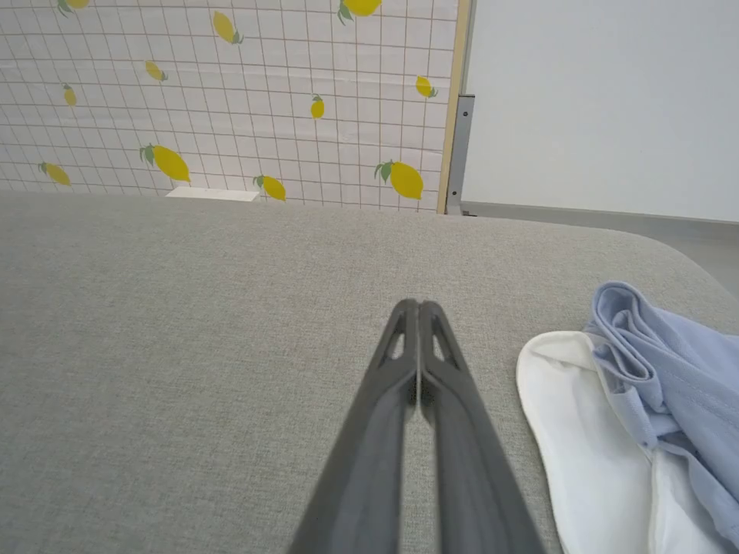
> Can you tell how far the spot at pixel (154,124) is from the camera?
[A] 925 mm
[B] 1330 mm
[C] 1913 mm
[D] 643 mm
A
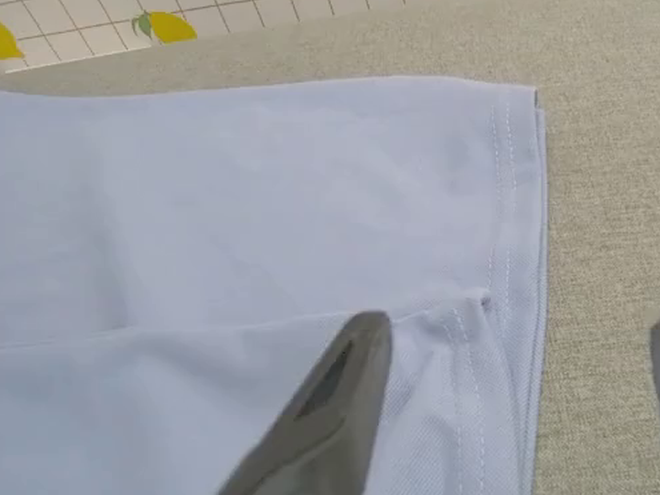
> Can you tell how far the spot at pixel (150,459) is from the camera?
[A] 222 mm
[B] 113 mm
A
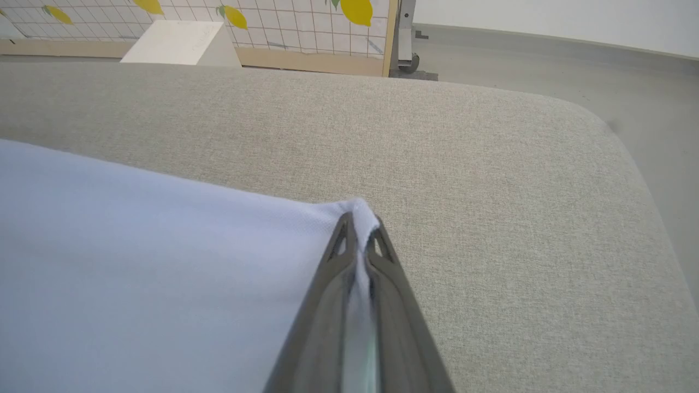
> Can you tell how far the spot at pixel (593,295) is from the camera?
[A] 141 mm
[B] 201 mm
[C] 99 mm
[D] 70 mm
B
